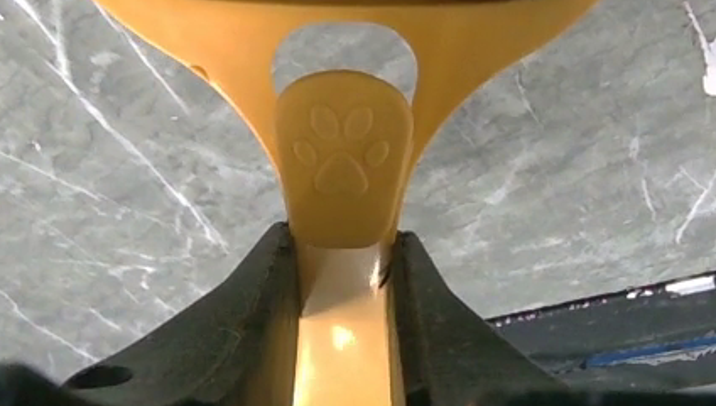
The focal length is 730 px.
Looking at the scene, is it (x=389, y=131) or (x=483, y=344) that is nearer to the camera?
(x=483, y=344)

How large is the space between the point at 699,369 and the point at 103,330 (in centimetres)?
31.3

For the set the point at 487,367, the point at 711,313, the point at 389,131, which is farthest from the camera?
the point at 711,313

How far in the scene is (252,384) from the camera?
85mm

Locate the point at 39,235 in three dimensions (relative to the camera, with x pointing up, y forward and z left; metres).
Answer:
(-0.013, 0.311, 0.133)

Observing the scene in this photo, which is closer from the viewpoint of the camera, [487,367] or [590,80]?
[487,367]

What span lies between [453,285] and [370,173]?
20.6 cm

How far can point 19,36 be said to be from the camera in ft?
0.677

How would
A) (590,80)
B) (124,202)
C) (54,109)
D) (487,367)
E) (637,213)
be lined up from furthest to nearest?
(124,202)
(637,213)
(54,109)
(590,80)
(487,367)

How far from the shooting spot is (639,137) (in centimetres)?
22.3

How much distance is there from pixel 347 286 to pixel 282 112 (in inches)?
1.51

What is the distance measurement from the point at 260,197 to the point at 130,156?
0.048 metres

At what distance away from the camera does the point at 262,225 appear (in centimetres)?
28.9

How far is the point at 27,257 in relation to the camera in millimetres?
331

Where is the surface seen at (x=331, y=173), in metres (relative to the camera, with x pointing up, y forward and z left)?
(0.005, 0.124, 0.004)

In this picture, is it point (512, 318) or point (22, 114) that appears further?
point (512, 318)

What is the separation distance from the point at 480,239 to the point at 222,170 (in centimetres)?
10.3

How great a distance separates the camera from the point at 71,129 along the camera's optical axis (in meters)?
0.243

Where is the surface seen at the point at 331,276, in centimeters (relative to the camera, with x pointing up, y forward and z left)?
(-1.3, 13.8, 0.5)

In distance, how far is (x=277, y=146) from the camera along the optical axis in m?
0.122

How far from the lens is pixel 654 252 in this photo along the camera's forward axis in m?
0.285

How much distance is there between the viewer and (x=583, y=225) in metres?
0.271

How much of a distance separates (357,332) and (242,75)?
58 mm
